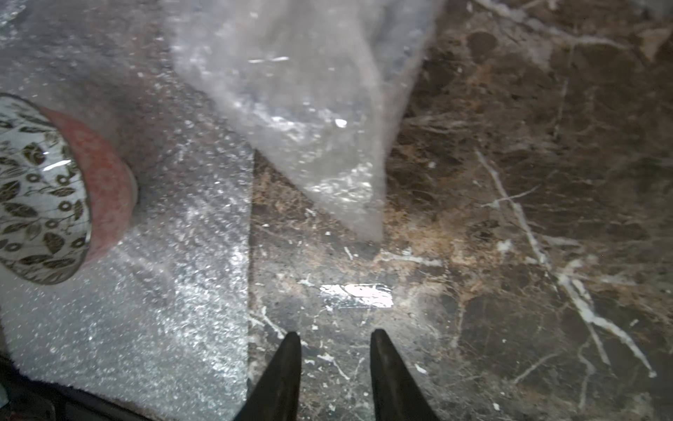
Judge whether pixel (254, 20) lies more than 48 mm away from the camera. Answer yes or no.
Yes
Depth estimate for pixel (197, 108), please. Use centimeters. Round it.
19 cm
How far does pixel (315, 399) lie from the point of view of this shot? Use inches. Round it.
8 in
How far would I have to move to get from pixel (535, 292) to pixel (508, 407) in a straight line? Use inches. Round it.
3 in
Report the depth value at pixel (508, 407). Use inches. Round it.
7 in
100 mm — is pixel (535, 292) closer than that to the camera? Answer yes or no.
No
